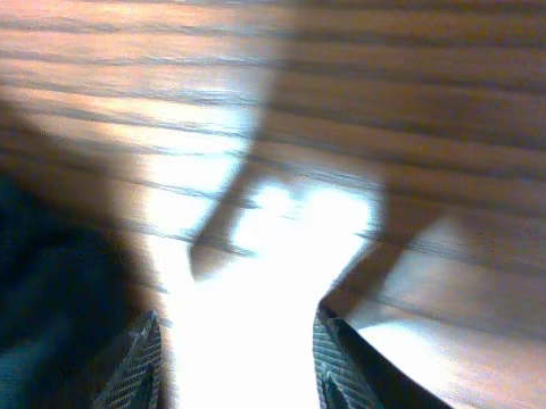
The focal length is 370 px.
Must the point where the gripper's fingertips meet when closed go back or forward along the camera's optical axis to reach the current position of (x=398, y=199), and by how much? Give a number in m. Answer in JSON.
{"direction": "back", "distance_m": 0.019}

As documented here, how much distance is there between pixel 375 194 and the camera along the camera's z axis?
7.7 cm

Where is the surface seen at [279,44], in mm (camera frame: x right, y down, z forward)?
(1, -29, 68)

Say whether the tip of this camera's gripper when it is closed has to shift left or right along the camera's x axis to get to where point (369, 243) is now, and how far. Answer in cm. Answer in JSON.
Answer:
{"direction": "right", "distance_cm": 3.0}

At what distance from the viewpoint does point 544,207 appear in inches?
2.72

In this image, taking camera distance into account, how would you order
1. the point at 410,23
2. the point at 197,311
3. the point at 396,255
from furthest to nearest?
1. the point at 197,311
2. the point at 396,255
3. the point at 410,23

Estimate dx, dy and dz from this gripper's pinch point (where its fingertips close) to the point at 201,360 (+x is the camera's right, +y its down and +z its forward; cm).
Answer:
(-1.4, 1.8, 2.7)

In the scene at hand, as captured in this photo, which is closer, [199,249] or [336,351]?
[336,351]

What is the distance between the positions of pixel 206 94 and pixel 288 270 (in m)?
0.046

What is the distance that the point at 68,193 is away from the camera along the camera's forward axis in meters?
0.102

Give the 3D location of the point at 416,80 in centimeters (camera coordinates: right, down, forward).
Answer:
(2.4, -2.1, 6.5)

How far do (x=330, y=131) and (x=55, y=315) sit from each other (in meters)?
0.092

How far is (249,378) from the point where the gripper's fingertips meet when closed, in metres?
0.032

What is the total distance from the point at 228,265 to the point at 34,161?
0.064m

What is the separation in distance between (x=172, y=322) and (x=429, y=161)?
0.088 metres

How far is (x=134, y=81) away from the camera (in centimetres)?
7.9

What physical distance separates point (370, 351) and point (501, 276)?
3.0cm

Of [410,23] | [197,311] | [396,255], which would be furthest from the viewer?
[197,311]

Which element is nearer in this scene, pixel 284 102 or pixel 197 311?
pixel 284 102

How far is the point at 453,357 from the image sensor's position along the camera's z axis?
0.091 metres

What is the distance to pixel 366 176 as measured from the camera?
0.247 ft

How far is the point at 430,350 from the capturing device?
0.299 ft

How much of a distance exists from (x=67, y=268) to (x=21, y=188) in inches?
1.17

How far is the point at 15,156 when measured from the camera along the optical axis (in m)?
0.101

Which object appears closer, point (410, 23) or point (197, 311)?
point (410, 23)

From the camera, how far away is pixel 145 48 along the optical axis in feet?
0.246

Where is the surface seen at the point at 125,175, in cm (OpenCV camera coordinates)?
(-3.8, -0.8, 9.3)
